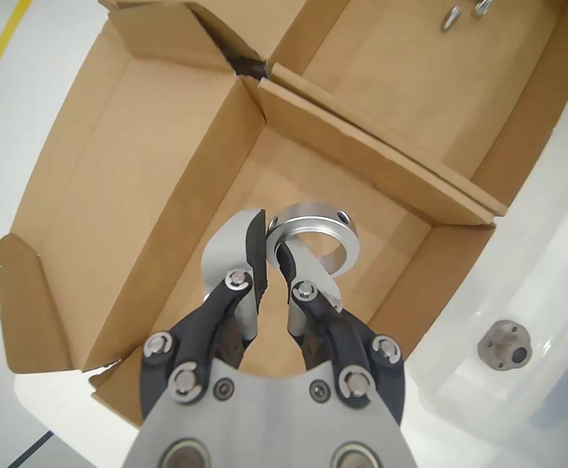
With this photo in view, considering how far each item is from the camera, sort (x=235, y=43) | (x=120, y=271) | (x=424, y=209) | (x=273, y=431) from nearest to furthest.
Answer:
(x=273, y=431), (x=235, y=43), (x=120, y=271), (x=424, y=209)

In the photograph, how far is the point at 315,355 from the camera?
82 mm

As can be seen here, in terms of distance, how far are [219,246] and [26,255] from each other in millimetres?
375

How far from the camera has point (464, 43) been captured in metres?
0.217

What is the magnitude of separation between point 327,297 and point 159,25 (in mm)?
250

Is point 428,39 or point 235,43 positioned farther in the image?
point 428,39

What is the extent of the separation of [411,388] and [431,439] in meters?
0.079

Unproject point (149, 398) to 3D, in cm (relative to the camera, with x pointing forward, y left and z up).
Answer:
(5.9, 3.8, -4.7)

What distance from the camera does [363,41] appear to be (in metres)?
0.222

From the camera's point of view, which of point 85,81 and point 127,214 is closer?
point 127,214

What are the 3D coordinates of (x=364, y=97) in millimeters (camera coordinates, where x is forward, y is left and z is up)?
(226, -81, 137)

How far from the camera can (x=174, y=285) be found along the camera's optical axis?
9.78 inches

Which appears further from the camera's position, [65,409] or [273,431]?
[65,409]

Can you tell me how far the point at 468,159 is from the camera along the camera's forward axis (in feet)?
0.738

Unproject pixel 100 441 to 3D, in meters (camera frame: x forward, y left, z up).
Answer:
(0.272, 0.253, -0.290)

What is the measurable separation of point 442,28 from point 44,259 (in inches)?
21.67

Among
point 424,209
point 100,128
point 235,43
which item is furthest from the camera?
point 100,128

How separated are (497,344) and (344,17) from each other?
0.373m

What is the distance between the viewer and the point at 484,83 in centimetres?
21.9

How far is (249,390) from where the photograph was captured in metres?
0.059

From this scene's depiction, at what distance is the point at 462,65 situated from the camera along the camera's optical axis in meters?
0.219

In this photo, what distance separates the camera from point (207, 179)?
204 millimetres

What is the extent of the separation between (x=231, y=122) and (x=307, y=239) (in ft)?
0.434
